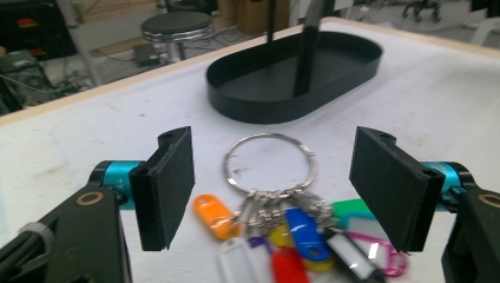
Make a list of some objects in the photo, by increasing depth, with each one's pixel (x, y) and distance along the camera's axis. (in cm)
colorful plastic key tag: [347, 254]; 15.9 cm
colorful plastic key tag: [288, 267]; 16.0 cm
colorful plastic key tag: [310, 244]; 16.5 cm
colorful plastic key tag: [236, 262]; 16.7 cm
colorful plastic key tag: [261, 251]; 17.3 cm
colorful plastic key tag: [366, 232]; 17.4 cm
colorful plastic key tag: [280, 236]; 17.7 cm
colorful plastic key tag: [217, 217]; 19.1 cm
round stool: [171, 30]; 101.5 cm
cardboard box: [127, 45]; 222.2 cm

